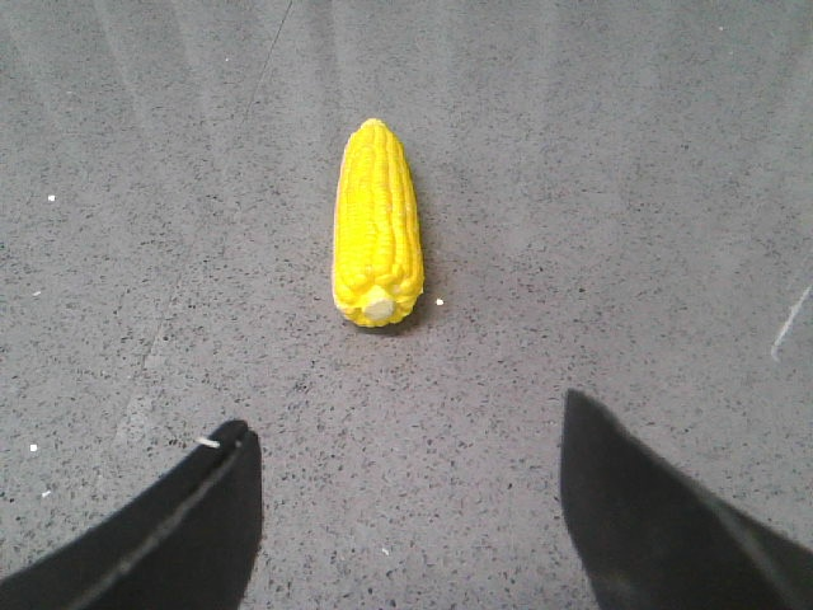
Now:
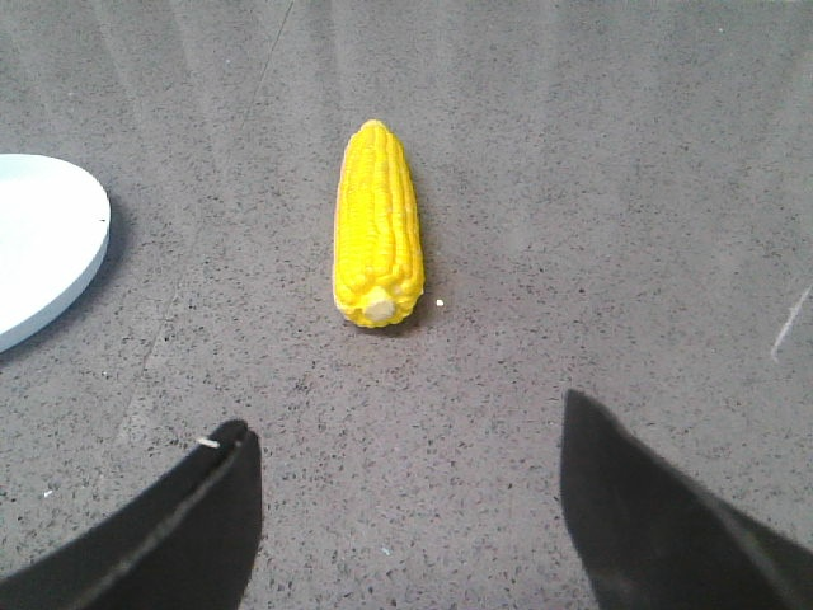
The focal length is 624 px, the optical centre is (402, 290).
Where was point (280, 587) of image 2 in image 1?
[279, 588]
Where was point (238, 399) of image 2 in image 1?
[237, 399]
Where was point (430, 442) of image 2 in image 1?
[429, 442]
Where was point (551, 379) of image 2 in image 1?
[551, 378]
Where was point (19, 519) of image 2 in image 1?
[18, 519]
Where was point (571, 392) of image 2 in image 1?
[571, 391]
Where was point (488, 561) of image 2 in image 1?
[487, 561]
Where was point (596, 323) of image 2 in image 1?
[596, 322]
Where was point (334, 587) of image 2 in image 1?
[334, 588]
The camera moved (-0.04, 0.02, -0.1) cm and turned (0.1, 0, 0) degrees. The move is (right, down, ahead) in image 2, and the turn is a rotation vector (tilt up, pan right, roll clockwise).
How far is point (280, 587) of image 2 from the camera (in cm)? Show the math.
In image 1: (279, 588)
Lens distortion: small
With the camera's turn undone = (279, 588) rotated by (-0.1, 0, 0) degrees = (279, 589)
Shift in y = 589 − 587 = 2 px, too small to triangulate
Depth ≈ 25.3 cm
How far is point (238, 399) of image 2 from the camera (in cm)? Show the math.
In image 1: (237, 399)
Lens distortion: small
With the camera's turn undone = (237, 399) rotated by (-0.1, 0, 0) degrees = (237, 400)
Shift in x = 237 − 238 = -1 px, too small to triangulate
Depth ≈ 31.5 cm
